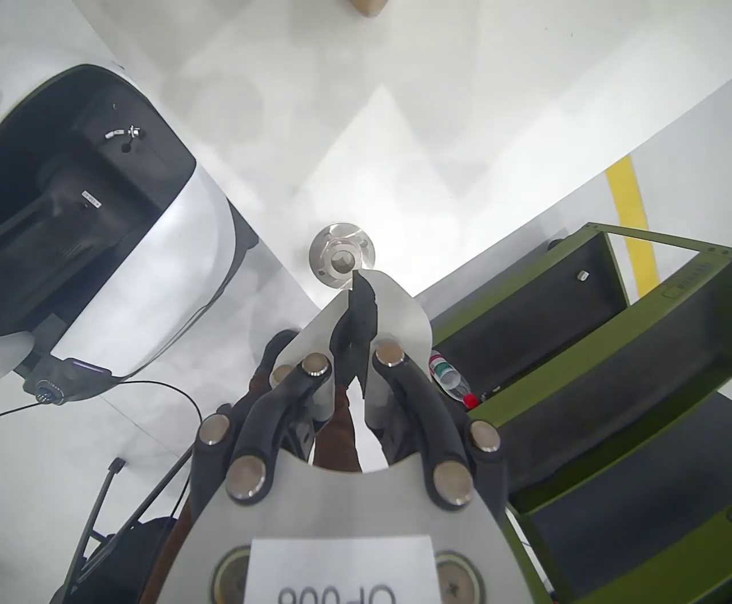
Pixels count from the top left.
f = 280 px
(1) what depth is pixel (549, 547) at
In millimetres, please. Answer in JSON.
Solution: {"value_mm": 574}
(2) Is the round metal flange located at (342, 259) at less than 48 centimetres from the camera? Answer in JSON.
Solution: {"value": true}
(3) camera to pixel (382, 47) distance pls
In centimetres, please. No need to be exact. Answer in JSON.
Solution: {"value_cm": 19}
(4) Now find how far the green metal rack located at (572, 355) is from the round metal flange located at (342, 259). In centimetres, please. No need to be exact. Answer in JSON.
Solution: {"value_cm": 56}
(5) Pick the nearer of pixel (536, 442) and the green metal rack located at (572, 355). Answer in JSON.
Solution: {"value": "green metal rack located at (572, 355)"}
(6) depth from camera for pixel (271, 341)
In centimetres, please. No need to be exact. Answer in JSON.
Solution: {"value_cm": 91}
